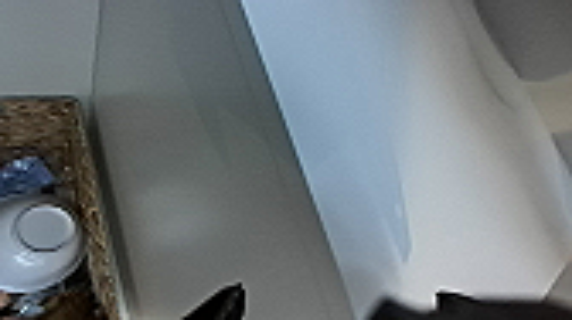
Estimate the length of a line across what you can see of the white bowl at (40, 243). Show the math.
Actual span: about 16.9 cm
Opposite edges: (40, 195), (40, 287)
Apparent span = 287 - 195 = 92 px
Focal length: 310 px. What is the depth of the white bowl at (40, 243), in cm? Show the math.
Depth = focal length * actual span / apparent span = 310 * 16.9 / 92 = 56.9 cm
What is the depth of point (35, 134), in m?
0.621
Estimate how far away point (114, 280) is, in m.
0.514
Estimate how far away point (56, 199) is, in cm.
62.1
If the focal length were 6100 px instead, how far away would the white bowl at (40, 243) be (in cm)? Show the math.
Depth = focal length * actual span / apparent span = 6100 * 16.9 / 92 = 1120.5 cm
